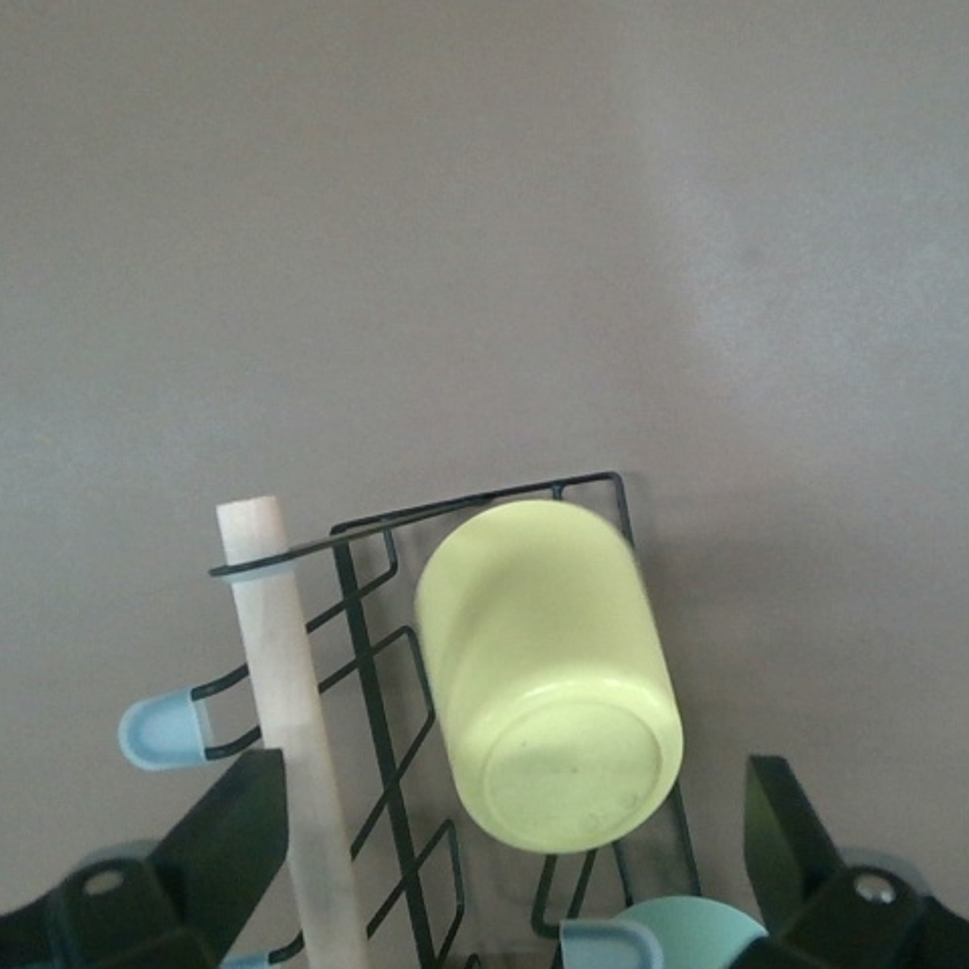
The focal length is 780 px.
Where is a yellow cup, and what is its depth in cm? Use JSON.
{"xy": [552, 677], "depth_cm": 17.7}
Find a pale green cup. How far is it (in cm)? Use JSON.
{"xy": [709, 935], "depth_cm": 24.0}
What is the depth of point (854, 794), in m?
0.32
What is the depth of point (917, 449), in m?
0.31
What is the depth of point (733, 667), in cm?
32.6
